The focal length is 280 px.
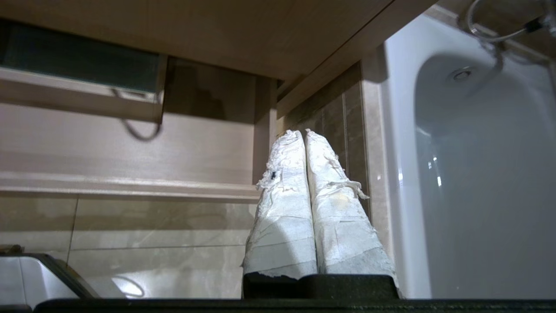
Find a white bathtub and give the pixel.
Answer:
(478, 174)

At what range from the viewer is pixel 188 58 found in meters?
0.554

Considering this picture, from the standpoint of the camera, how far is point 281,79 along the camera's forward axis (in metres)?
0.665
